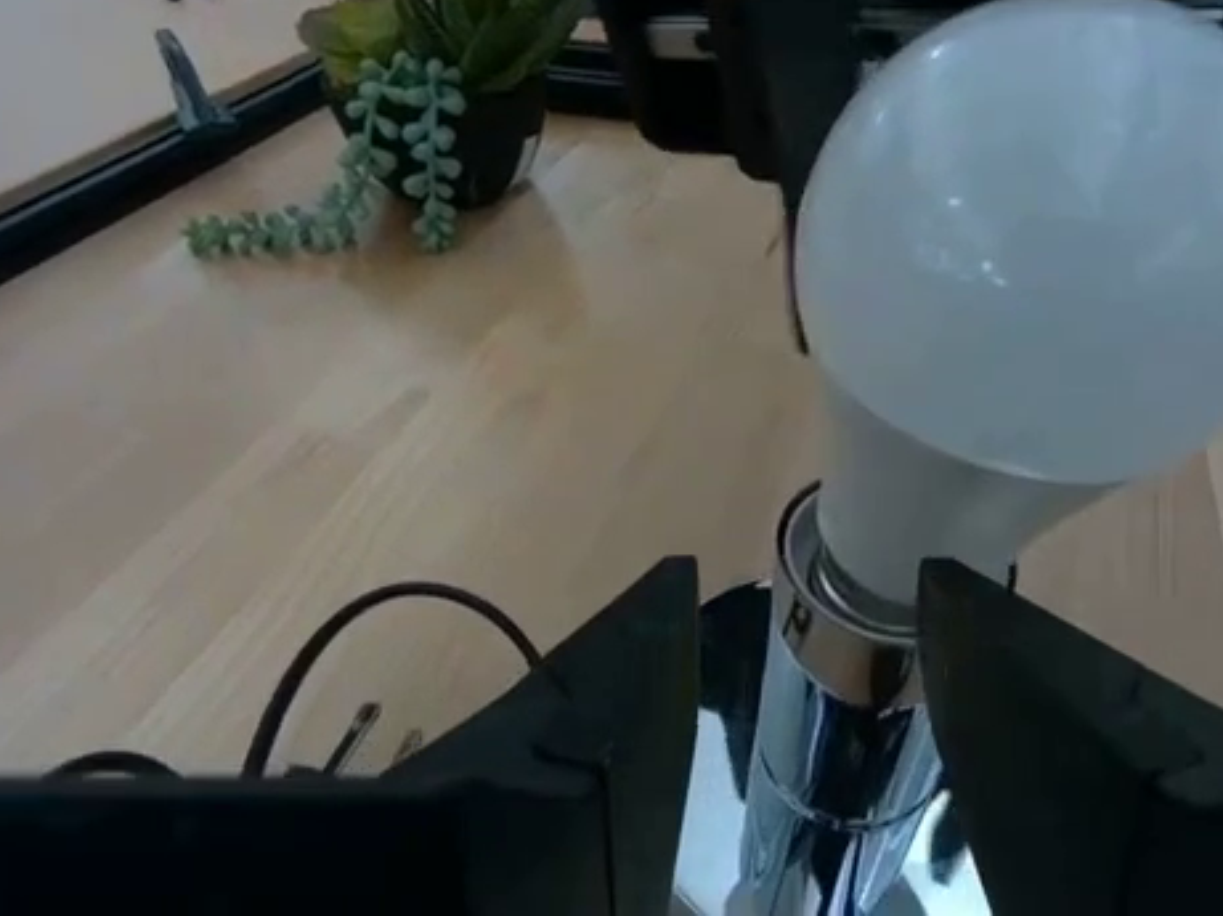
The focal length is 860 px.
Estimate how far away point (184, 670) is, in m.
0.211
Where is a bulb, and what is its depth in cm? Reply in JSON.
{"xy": [1065, 221], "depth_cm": 7.1}
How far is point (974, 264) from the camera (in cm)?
7.4
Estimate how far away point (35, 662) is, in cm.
21.2
